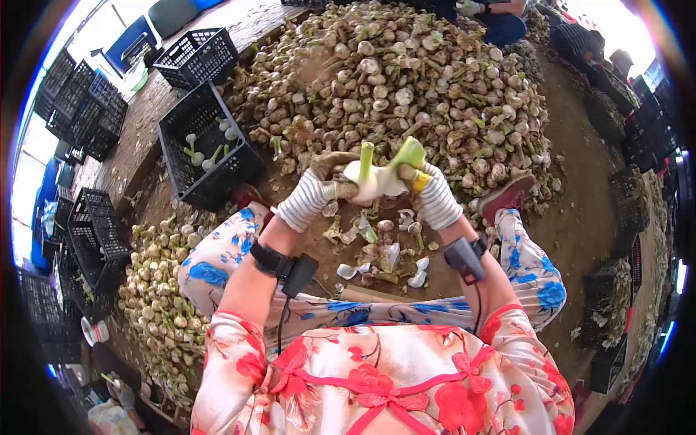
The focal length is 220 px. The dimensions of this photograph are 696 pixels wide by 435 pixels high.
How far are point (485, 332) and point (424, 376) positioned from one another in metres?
0.144

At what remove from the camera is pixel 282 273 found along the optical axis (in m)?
0.312

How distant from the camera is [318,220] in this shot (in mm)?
742

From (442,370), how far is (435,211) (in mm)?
219

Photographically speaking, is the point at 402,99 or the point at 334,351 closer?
the point at 334,351

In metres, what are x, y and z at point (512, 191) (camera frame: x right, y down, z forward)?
(0.505, -0.055, 0.567)

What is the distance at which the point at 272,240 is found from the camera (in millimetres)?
303

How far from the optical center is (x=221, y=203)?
2.391ft

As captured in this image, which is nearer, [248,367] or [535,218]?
[248,367]

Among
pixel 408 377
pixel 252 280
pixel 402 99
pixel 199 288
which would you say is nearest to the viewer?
pixel 408 377

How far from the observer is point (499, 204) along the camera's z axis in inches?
23.19

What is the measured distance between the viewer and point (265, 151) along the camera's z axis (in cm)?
79.8

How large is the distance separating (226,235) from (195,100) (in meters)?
0.729

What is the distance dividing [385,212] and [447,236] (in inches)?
16.34

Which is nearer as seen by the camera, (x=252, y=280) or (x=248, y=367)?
(x=248, y=367)

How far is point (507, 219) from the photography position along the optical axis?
0.539m

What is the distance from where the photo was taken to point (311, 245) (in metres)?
0.723

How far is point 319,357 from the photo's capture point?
0.665 feet

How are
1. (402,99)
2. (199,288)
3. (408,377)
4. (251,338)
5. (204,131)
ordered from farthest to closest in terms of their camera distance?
(204,131) → (402,99) → (199,288) → (251,338) → (408,377)

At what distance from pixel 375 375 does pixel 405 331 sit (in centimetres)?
7.5

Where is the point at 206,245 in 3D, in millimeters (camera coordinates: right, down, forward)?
(-300, 76, 388)

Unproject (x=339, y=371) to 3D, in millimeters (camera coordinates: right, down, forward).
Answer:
(-12, 161, 177)

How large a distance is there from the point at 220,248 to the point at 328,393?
37.1 centimetres
